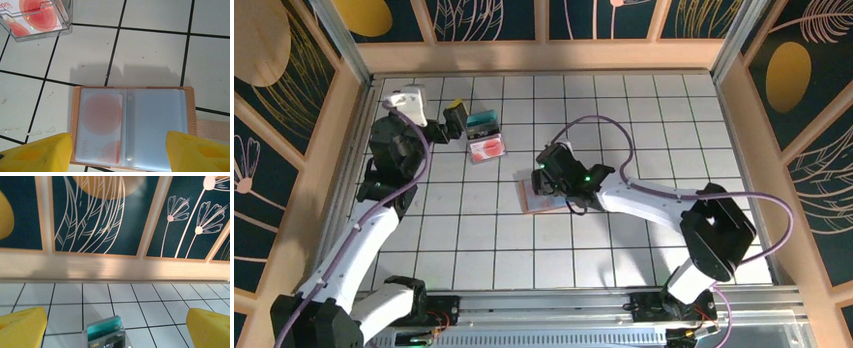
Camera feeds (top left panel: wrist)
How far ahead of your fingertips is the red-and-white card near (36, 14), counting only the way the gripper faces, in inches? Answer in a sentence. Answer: Moving straight along its axis, the tool tip reaches the level of the red-and-white card near (36, 14) after 6.5 inches.
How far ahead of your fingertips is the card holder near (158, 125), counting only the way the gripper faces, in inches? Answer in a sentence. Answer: Moving straight along its axis, the tool tip reaches the level of the card holder near (158, 125) after 2.5 inches.
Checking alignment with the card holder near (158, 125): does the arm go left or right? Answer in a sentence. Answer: In the photo, the card holder near (158, 125) is found to the right of the gripper.
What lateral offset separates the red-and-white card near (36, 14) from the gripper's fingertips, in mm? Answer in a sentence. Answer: I need to move sideways to line up with the red-and-white card near (36, 14), and the move is 119 millimetres to the left.
